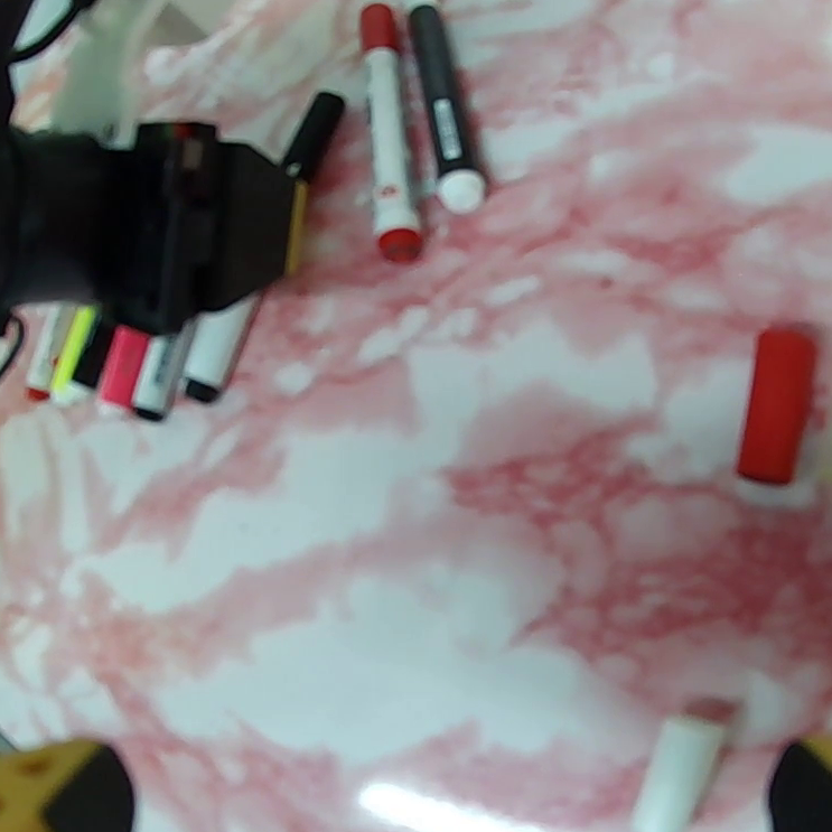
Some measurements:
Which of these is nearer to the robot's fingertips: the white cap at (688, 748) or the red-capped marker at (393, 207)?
the white cap
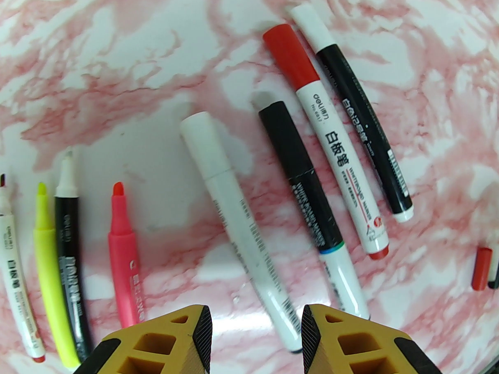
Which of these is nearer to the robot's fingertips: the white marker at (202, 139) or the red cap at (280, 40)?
the white marker
